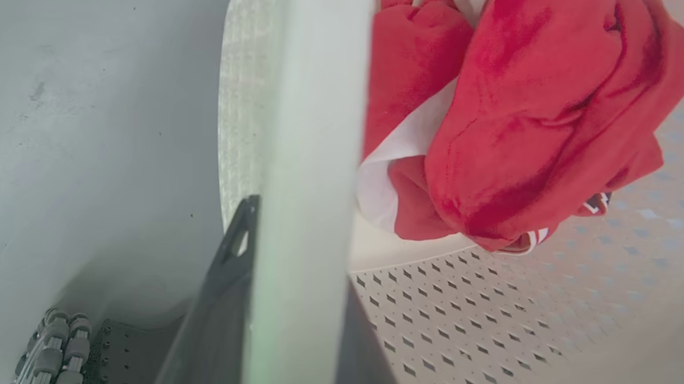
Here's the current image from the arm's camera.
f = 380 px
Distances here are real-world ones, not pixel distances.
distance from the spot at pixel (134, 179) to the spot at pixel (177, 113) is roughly 89 mm
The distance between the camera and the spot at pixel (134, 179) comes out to 403 mm.
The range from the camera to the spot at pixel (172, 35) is 374 mm.
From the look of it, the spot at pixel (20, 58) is 322 mm from the camera.
